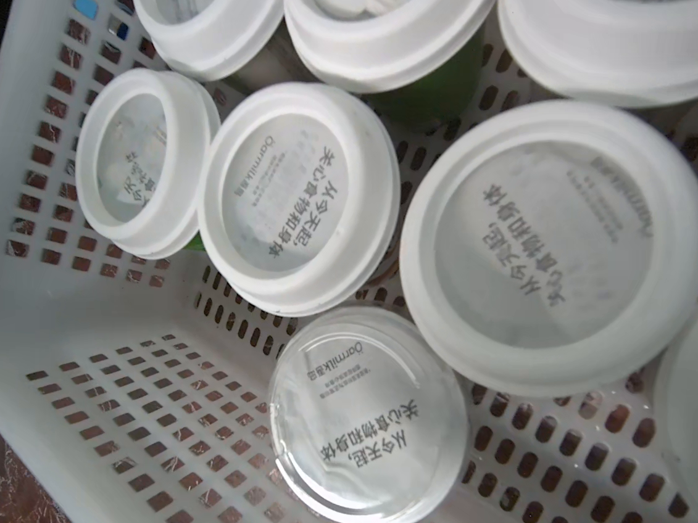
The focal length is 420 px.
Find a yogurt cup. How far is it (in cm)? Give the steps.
Pixel: (366, 397)
Edges: (294, 338), (435, 505)
Apparent size = √((435 − 294)² + (505 − 338)²) = 219 px
True size ≈ 7.1 cm
Distance from the camera = focal length × true size / apparent size = 420 × 7.1 / 219 = 13.6 cm
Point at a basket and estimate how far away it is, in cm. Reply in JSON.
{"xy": [115, 356], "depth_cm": 20.5}
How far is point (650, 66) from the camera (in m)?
0.096
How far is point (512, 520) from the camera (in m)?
0.173
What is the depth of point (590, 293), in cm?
10.1
